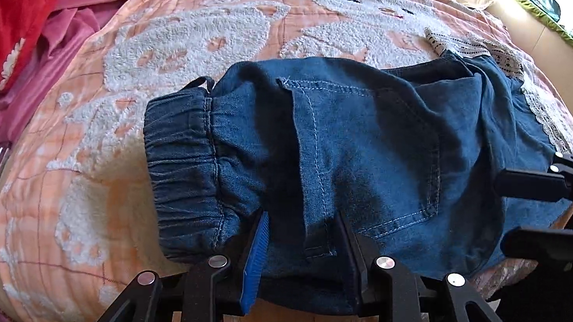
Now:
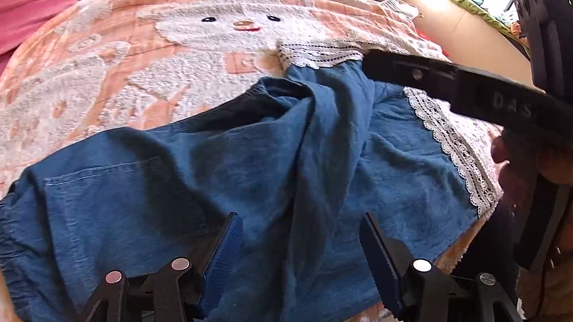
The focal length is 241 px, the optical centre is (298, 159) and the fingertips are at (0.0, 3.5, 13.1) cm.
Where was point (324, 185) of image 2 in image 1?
[504, 137]
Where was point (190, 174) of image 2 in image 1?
[425, 105]
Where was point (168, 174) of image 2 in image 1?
[403, 103]
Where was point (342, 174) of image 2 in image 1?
[511, 134]
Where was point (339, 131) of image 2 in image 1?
[499, 104]
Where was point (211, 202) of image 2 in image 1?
[446, 128]
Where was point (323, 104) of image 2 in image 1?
[487, 81]
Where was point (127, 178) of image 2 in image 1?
[360, 101]
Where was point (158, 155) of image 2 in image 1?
[389, 86]
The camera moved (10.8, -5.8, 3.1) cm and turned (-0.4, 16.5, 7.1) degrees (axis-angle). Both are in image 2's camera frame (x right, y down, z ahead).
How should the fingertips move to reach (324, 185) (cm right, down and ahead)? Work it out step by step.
Match in image 1: (504, 137)
Lens distortion: too large to triangulate
Depth ≈ 18.2 cm
Right of the camera = (x - centre x) * depth / focal length = (324 - 298) * 18.2 / 241 = 2.0 cm
Down from the camera = (y - centre y) * depth / focal length = (185 - 159) * 18.2 / 241 = 2.0 cm
Offset = (right, down, depth) - fingertips = (2.0, 2.0, 18.2) - (0.0, 3.5, 13.1) = (2.0, -1.5, 5.1) cm
Between the fingers? no
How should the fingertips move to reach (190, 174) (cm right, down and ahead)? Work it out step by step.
Match in image 1: (425, 105)
Lens distortion: too large to triangulate
Depth ≈ 14.8 cm
Right of the camera ≈ -7.2 cm
Down from the camera ≈ 1.0 cm
Offset = (right, down, depth) - fingertips = (-7.2, 1.0, 14.8) - (0.0, 3.5, 13.1) = (-7.2, -2.5, 1.7) cm
Between the fingers? no
